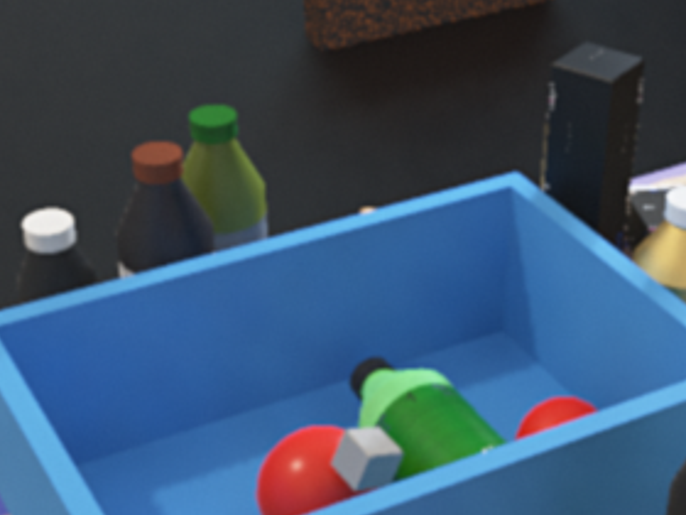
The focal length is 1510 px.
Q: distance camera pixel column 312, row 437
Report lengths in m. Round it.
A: 0.85 m
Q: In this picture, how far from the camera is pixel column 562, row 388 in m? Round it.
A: 1.01 m
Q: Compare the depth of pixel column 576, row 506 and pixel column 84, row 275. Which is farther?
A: Pixel column 84, row 275
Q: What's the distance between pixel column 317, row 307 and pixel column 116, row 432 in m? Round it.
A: 0.15 m
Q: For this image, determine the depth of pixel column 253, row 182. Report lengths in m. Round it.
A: 1.00 m
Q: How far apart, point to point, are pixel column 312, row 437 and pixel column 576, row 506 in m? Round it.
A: 0.15 m
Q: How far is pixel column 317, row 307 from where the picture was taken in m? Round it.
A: 0.98 m
